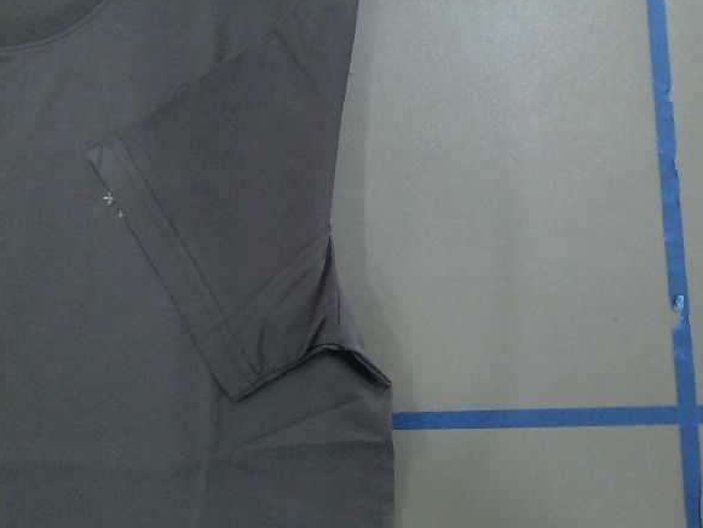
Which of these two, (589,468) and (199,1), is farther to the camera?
(199,1)

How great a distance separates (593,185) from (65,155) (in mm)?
311

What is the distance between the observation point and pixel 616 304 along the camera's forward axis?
11.89 inches

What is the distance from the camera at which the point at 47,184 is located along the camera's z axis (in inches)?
13.51

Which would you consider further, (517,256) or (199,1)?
(199,1)

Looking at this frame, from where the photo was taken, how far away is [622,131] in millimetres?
308

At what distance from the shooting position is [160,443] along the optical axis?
32.3 centimetres

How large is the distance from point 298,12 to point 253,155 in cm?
9.0

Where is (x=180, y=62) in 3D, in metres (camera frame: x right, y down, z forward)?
(-0.103, -0.122, 0.340)

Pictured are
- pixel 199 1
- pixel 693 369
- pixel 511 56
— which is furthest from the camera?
pixel 199 1

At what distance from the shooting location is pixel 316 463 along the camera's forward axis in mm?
314

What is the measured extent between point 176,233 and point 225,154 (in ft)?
0.179

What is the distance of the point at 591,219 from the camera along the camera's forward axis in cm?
30.7

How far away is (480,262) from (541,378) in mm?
71

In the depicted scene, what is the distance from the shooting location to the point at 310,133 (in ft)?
1.073

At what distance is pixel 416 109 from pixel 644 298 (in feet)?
0.538

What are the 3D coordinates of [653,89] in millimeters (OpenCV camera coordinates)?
(169, -98, 307)

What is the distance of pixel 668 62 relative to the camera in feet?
1.007

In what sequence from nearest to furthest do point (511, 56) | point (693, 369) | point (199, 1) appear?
point (693, 369) → point (511, 56) → point (199, 1)

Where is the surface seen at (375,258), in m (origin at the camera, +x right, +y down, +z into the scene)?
(0.014, -0.003, 0.320)

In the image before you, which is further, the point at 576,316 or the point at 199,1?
the point at 199,1

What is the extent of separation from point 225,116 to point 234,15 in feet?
0.207

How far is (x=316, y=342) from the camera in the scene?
0.313 m
